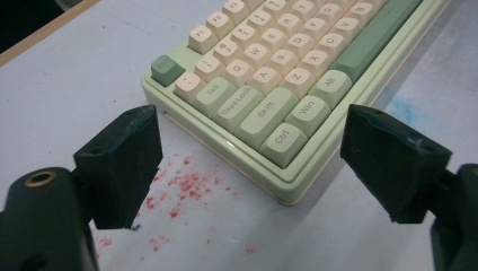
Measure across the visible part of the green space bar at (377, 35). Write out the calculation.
True size: about 1.7 cm
Edges: (366, 26), (386, 43)
Size in the image = sqrt((386 - 366)^2 + (43 - 26)^2) = 26 px
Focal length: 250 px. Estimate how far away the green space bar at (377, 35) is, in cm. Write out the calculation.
Depth = focal length * true size / size in the image = 250 * 1.7 / 26 = 16.3 cm
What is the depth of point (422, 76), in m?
0.17
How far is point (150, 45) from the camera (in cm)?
26.1
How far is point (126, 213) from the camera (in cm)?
7.7
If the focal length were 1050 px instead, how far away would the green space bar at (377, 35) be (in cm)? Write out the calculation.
Depth = focal length * true size / size in the image = 1050 * 1.7 / 26 = 68.7 cm
